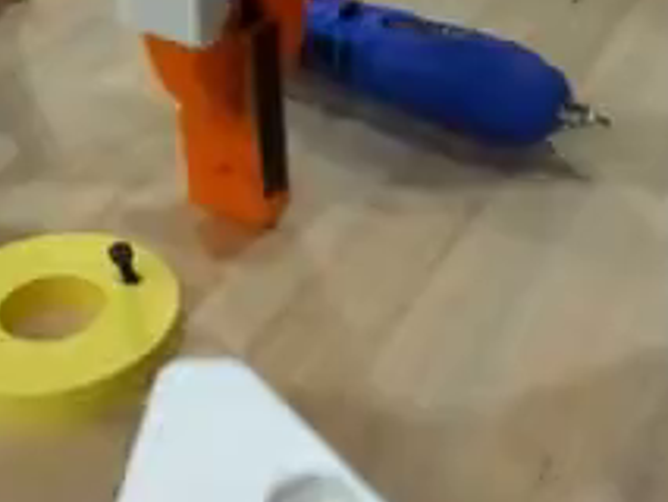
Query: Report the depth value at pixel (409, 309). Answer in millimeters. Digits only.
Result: 435
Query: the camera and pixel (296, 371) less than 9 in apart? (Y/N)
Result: N
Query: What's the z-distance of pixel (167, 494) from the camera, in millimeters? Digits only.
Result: 135
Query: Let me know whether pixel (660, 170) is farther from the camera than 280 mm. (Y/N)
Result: Y
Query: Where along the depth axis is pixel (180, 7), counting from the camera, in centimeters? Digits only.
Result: 38.5
